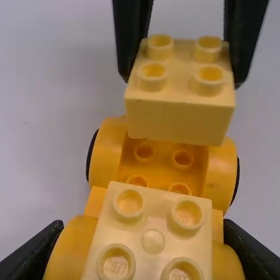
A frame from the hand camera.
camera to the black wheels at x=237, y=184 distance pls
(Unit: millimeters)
It's roughly 96 mm from the lens.
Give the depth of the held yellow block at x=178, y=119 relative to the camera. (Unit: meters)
Looks like 0.073 m.
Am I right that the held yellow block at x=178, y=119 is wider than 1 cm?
Yep
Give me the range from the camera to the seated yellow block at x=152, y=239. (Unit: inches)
Somewhere near 2.5 in.
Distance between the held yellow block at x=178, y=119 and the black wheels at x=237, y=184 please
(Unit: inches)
Roughly 1.7 in.
